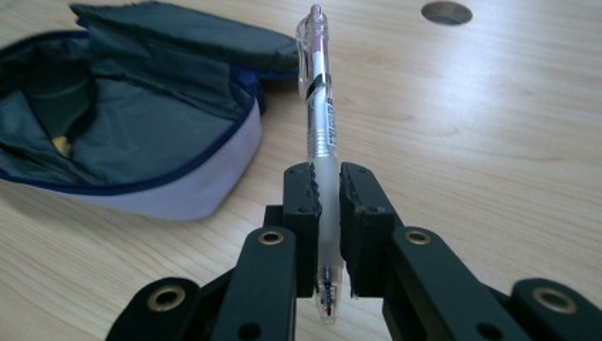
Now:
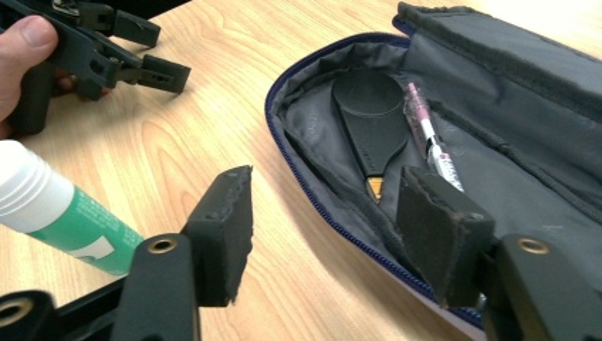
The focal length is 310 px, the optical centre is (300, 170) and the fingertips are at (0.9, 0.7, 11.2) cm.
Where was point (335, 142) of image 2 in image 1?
[34, 125]
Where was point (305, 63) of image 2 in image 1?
out of view
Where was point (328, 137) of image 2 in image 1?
[26, 123]
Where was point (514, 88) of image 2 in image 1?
[154, 48]
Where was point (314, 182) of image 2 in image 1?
[9, 160]
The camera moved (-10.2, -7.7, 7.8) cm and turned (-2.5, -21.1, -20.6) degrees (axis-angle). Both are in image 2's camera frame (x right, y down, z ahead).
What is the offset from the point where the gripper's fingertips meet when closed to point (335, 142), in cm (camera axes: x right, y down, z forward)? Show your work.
In image 1: (34, 125)
Lens distortion: small
With the camera's turn undone = (34, 125) rotated by (2.5, 21.1, 20.6) degrees = (214, 64)
Parallax in x = 214 - 335 = -121 px
Pixels from centre = 214 - 300 = -86 px
Depth = (focal length * move right - pixels from centre * move ahead) / parallax = (310 * (-10.2) - (-86) * 7.8) / (-121) = (-3162 - (-670.8)) / (-121) = -2491.2 / (-121) = 20.6 cm
Right of the camera = (x - centre x) * depth / focal length = (335 - 300) * 20.6 / 310 = 2.3 cm
Down from the camera = (y - centre y) * depth / focal length = (142 - 170) * 20.6 / 310 = -1.9 cm
Offset = (right, down, depth) - fingertips = (2.3, -1.9, 20.6) - (0.9, 0.7, 11.2) = (1.4, -2.6, 9.4) cm
Would the fingertips close on that exact spot? no
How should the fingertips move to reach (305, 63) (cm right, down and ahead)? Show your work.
In image 1: out of view, so can't triangulate
Depth: about 20.3 cm
Right of the camera = (x - centre x) * depth / focal length = (305 - 300) * 20.3 / 310 = 0.3 cm
Down from the camera = (y - centre y) * depth / focal length = (63 - 170) * 20.3 / 310 = -7.0 cm
Offset = (right, down, depth) - fingertips = (0.3, -7.0, 20.3) - (0.9, 0.7, 11.2) = (-0.6, -7.7, 9.1) cm
Would the fingertips close on that exact spot? no
